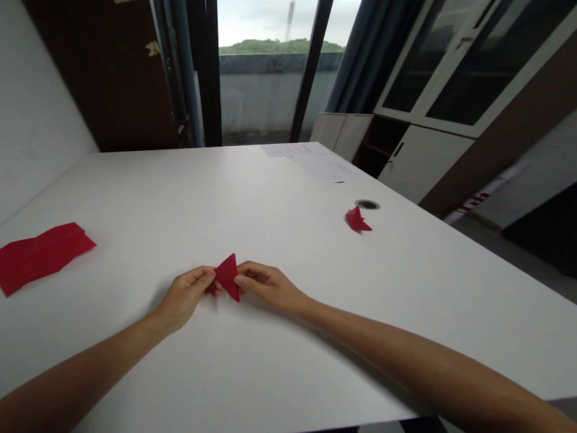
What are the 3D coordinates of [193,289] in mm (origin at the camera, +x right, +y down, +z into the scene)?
(-149, 153, 333)

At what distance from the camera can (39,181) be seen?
553mm

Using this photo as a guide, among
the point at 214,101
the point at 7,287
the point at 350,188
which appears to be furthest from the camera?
the point at 214,101

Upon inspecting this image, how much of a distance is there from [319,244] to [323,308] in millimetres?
260

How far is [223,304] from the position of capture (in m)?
0.393

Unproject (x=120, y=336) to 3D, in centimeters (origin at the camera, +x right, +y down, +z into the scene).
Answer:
(-22.6, 22.0, 26.6)

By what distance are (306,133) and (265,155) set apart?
4.841 feet

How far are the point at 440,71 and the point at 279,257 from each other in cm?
172.9

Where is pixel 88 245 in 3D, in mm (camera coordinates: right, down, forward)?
(-463, 95, 421)

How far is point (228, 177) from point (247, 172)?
0.082m

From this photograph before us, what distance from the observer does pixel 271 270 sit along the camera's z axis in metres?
0.370

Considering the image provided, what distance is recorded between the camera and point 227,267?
13.66 inches

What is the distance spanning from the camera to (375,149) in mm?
2013

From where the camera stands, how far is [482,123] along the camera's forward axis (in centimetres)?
140.0

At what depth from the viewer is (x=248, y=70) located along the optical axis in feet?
5.787

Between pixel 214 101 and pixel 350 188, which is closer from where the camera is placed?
pixel 350 188

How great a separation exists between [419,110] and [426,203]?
2.562 ft

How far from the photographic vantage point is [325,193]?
78.3cm

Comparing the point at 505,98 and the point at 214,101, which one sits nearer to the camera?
the point at 505,98

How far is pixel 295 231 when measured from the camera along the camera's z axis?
0.634 meters

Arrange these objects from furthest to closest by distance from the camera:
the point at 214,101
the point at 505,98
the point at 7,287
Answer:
the point at 214,101, the point at 505,98, the point at 7,287

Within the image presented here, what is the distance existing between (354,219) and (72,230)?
73.9 centimetres
